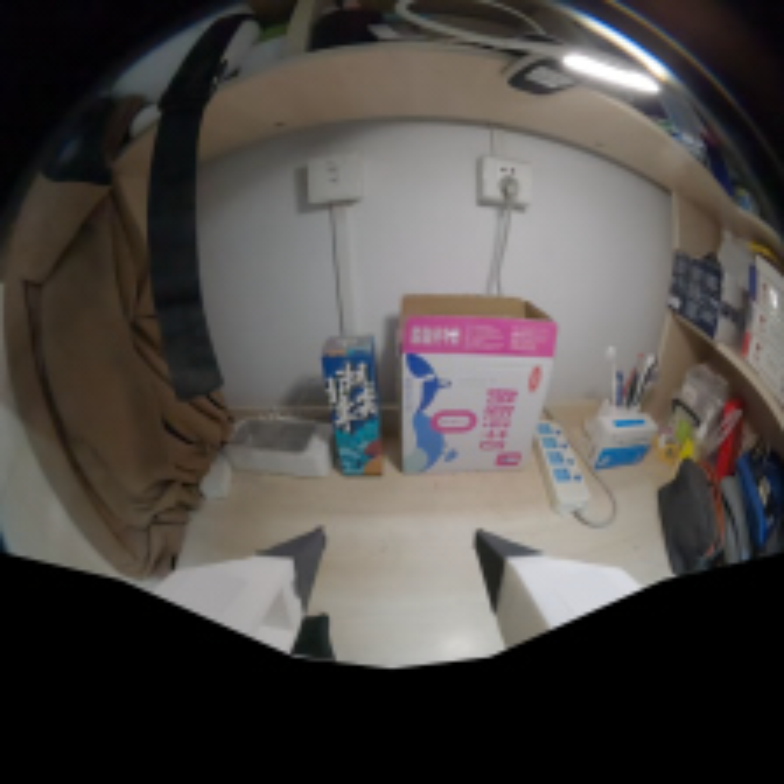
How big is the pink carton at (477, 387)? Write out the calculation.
True size ≈ 28.2 cm
Edge pixels: (477, 299), (477, 467)
Apparent size = 467 - 299 = 168 px
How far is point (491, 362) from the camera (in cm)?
39.9
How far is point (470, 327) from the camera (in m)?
0.375
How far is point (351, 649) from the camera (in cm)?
26.6
